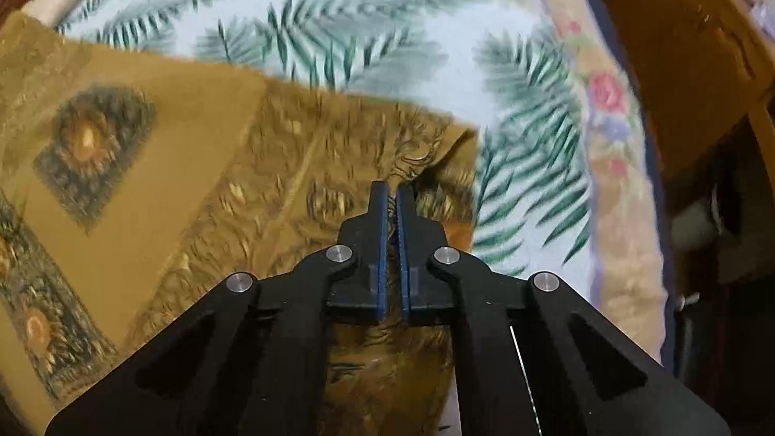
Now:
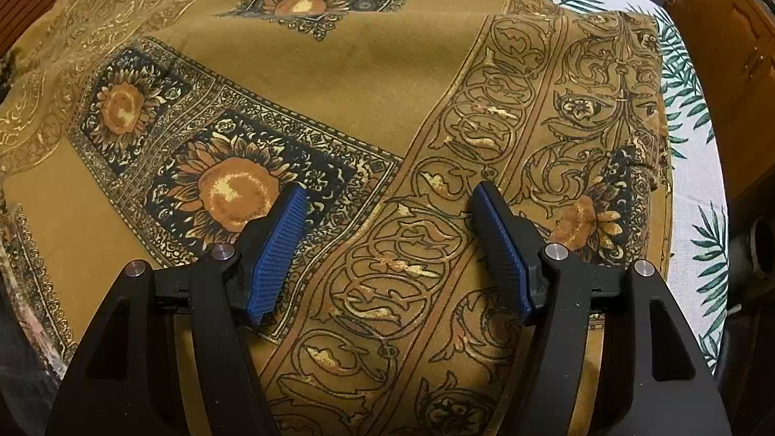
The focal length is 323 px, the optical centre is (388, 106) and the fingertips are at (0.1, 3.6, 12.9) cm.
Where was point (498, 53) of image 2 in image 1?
[220, 211]
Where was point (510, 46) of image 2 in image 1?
[235, 200]
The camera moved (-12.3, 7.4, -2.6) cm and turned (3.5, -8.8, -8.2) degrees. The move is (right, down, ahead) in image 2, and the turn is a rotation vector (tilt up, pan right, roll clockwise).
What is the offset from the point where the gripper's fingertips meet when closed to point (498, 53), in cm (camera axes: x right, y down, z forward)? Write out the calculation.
Match in image 1: (220, 211)
Lens distortion: too large to triangulate
Depth ≈ 15.7 cm
Right of the camera ≈ 5.6 cm
Down from the camera ≈ -2.7 cm
Offset = (right, down, depth) - fingertips = (5.6, -2.7, 15.7) - (0.1, 3.6, 12.9) = (5.5, -6.3, 2.8) cm
Between the fingers? no
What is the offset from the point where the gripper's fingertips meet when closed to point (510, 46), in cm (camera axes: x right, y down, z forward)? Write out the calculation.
Match in image 1: (235, 200)
Lens distortion: too large to triangulate
Depth ≈ 15.8 cm
Right of the camera ≈ 6.4 cm
Down from the camera ≈ -3.1 cm
Offset = (right, down, depth) - fingertips = (6.4, -3.1, 15.8) - (0.1, 3.6, 12.9) = (6.3, -6.7, 2.9) cm
Between the fingers? no
